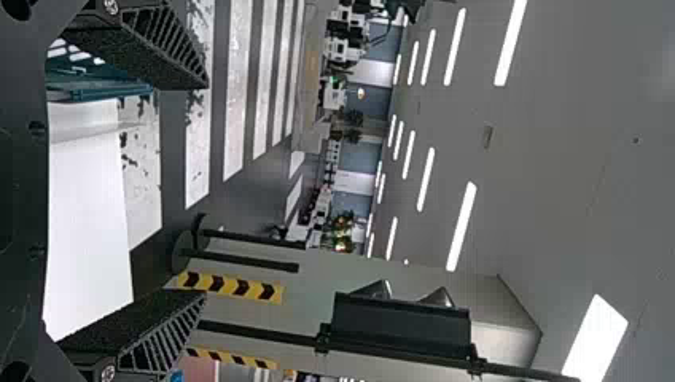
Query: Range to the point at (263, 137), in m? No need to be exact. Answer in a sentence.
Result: Relative to the camera, the point at (263, 137) sits at a depth of 4.4 metres.
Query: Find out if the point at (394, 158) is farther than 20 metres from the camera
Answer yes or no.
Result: No.
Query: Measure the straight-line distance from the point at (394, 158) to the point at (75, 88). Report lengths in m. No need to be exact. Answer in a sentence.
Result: The vector from the point at (394, 158) to the point at (75, 88) has a length of 11.1 metres.
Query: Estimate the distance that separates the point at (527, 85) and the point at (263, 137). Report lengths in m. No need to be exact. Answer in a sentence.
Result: The distance of the point at (527, 85) from the point at (263, 137) is about 3.0 metres.
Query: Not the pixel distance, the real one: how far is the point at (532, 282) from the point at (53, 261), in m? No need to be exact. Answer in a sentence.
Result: The Euclidean distance from the point at (532, 282) to the point at (53, 261) measures 3.0 metres.
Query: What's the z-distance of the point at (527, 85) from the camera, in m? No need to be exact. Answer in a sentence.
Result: The camera is separated from the point at (527, 85) by 3.2 metres.
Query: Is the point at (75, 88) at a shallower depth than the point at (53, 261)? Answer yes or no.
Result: Yes.
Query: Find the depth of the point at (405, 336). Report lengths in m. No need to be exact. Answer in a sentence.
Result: The estimated depth of the point at (405, 336) from the camera is 1.8 metres.
